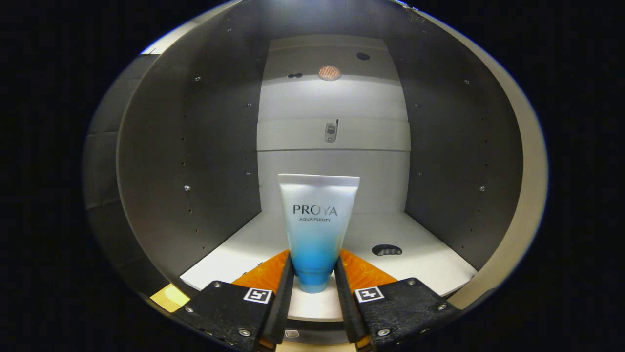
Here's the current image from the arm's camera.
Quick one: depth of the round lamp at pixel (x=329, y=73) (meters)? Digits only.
0.290
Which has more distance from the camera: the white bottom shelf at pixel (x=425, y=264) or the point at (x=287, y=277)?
white bottom shelf at pixel (x=425, y=264)
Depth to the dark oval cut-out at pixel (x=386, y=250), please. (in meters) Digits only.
0.191
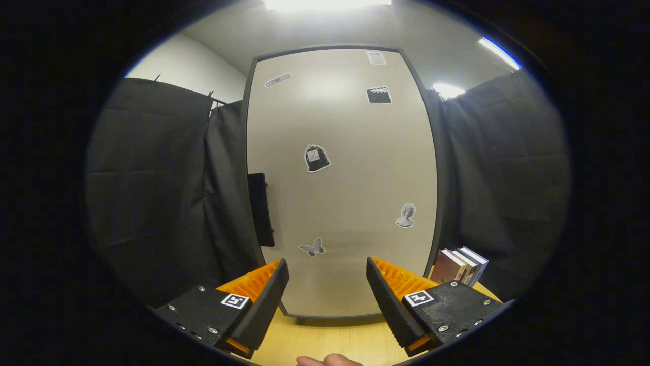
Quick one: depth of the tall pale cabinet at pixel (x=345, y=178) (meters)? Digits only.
0.276
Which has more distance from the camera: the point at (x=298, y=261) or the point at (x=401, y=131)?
point at (x=298, y=261)
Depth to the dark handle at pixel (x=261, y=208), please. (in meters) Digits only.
0.284
